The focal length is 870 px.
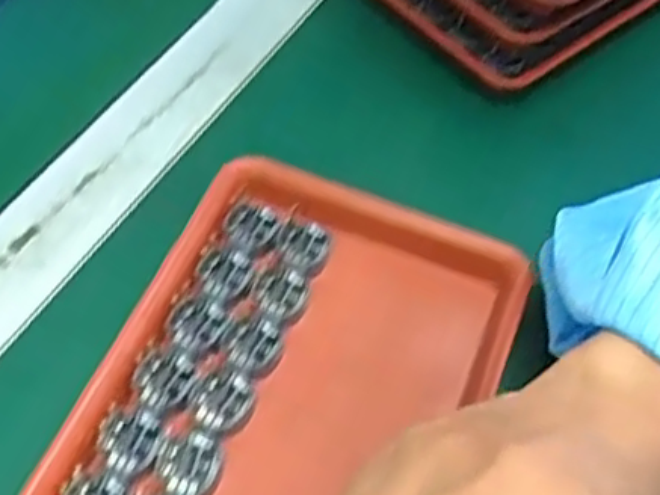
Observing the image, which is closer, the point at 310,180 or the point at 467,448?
the point at 467,448

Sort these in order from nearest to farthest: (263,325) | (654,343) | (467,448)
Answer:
(467,448) → (654,343) → (263,325)

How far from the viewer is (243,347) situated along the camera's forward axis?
384mm

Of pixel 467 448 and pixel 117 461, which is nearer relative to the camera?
pixel 467 448

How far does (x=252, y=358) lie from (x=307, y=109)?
221 millimetres

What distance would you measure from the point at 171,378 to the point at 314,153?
0.239 m

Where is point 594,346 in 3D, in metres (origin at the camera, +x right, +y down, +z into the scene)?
(0.093, 0.035, 0.305)

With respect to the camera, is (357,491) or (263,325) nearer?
(357,491)

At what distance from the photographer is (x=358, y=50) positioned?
0.526 m

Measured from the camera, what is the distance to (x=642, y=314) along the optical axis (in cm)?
30.4

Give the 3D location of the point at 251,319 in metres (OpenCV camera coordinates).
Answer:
(-0.035, 0.032, 0.393)

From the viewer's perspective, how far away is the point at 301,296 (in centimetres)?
40.3

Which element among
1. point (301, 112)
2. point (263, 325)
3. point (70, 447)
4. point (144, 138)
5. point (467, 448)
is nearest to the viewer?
point (467, 448)

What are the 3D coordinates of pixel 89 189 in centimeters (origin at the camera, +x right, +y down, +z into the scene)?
(-12.1, -2.9, 43.9)

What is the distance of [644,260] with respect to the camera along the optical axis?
0.314 meters

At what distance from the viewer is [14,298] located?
39.3 cm

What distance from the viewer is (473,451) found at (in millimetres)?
241

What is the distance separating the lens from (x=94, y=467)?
1.136 ft

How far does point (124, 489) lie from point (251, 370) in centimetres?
7.2

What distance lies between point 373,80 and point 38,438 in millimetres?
277

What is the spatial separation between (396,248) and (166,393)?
0.133 m

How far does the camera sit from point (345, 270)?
0.419 metres
